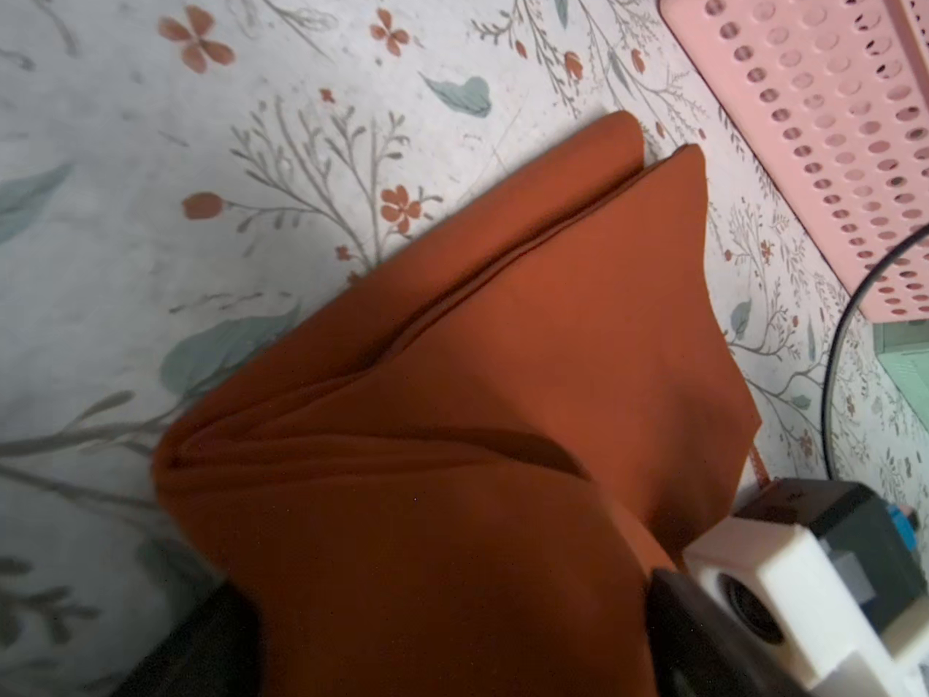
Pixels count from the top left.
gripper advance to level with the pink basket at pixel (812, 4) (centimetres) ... 19
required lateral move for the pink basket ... right
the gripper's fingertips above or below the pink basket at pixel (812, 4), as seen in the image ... below
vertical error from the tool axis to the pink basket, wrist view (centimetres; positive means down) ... -11
